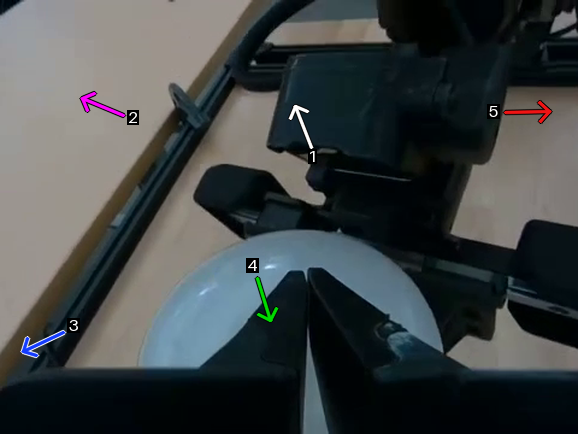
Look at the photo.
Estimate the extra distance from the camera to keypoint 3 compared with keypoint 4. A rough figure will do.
28 cm
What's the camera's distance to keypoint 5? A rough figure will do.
44 cm
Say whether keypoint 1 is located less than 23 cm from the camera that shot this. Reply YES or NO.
YES
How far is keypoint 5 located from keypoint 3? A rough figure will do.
60 cm
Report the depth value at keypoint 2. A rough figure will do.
59 cm
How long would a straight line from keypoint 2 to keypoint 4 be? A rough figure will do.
65 cm
